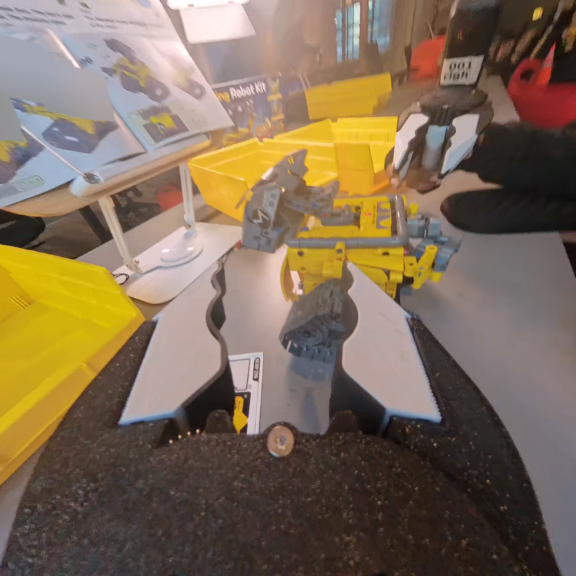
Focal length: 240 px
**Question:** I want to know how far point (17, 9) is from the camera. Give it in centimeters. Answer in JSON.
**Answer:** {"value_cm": 23.6}

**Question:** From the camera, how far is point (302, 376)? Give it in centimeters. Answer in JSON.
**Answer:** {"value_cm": 22.8}

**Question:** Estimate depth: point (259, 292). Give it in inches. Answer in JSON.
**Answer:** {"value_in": 13.0}

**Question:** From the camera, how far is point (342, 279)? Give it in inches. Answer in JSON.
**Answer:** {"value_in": 5.2}

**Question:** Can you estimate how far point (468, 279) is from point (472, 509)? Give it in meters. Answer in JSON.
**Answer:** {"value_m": 0.312}

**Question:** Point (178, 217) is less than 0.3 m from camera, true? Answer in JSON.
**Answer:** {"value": false}

